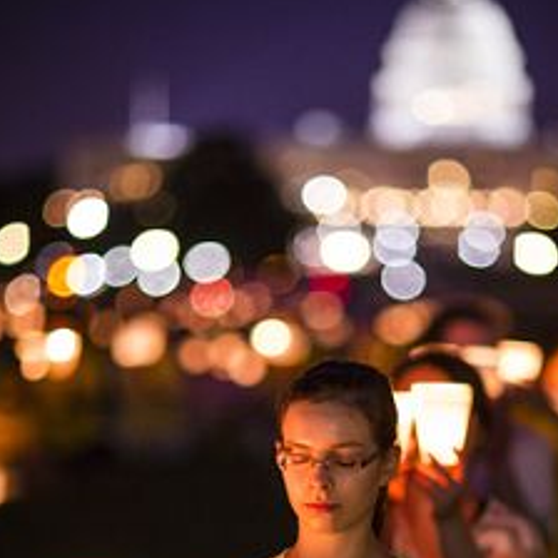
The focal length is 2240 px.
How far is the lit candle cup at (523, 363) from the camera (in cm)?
1252.7
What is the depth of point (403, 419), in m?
6.445
